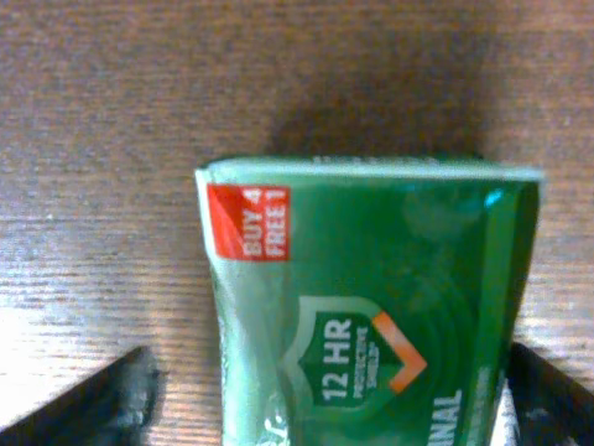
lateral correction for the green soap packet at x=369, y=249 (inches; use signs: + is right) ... +0.4
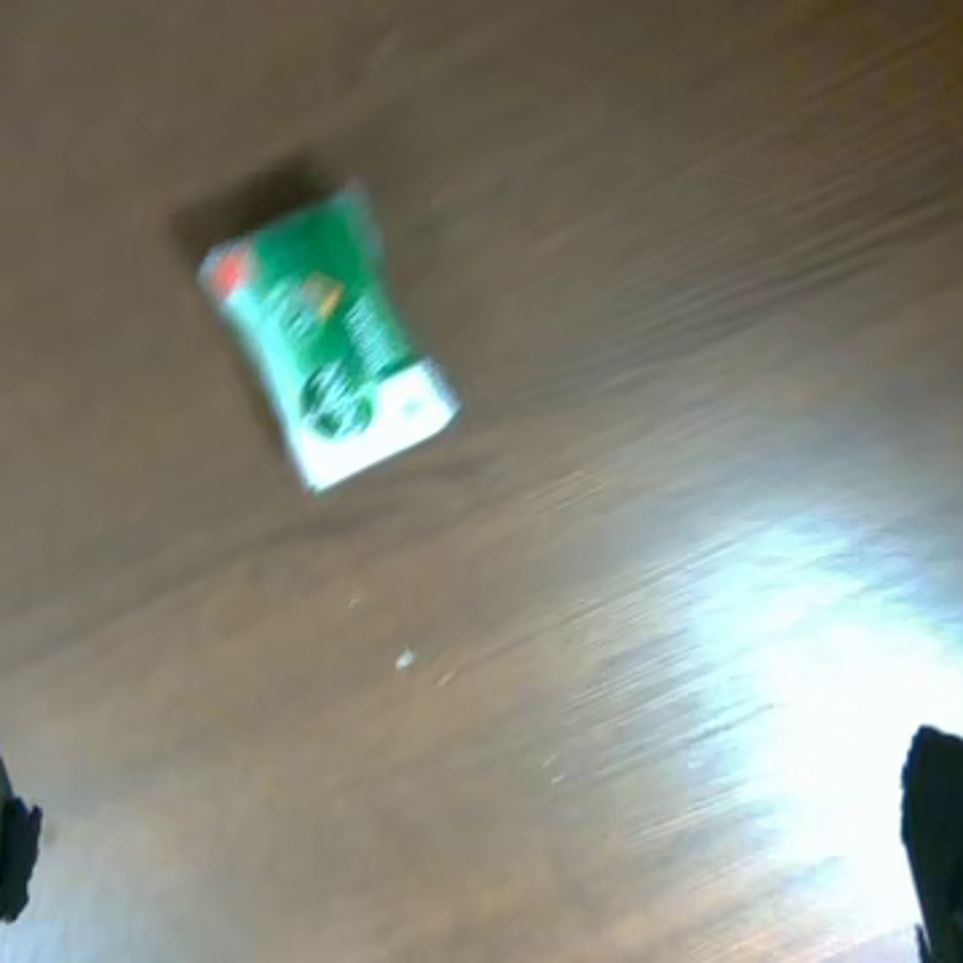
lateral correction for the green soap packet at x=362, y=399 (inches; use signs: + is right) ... -0.9
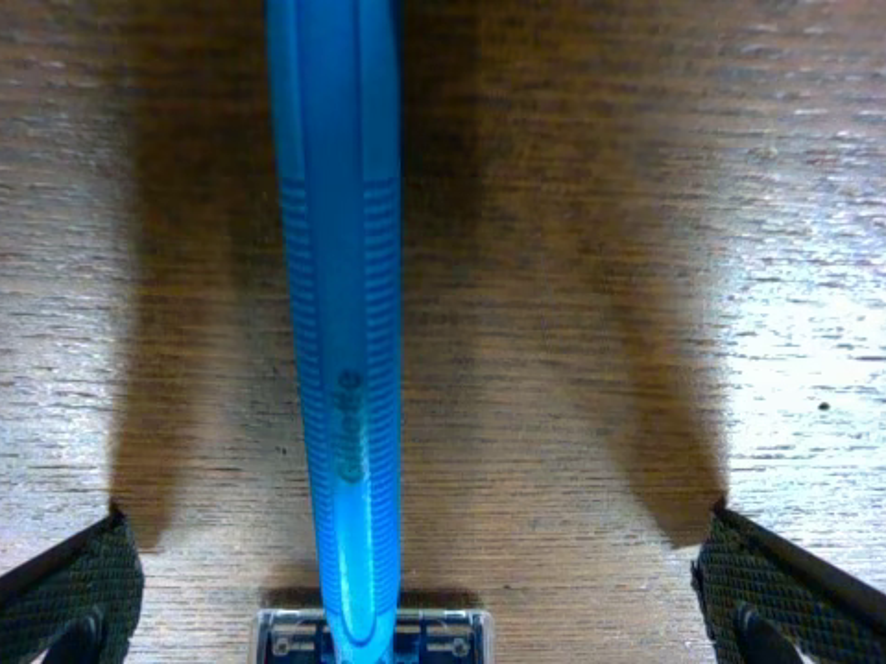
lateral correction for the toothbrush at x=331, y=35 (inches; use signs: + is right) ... -0.2
